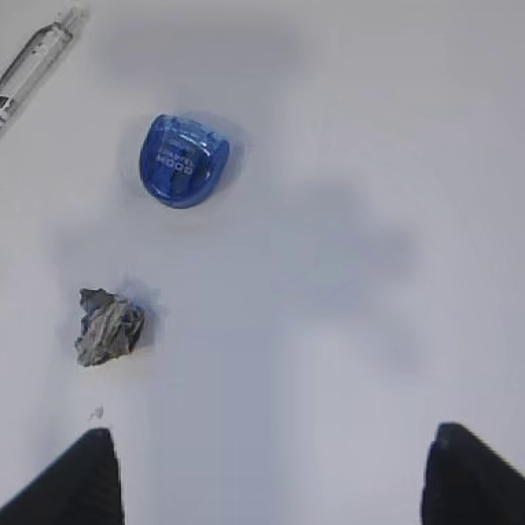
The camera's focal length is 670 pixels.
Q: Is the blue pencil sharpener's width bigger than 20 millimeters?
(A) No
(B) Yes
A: (B)
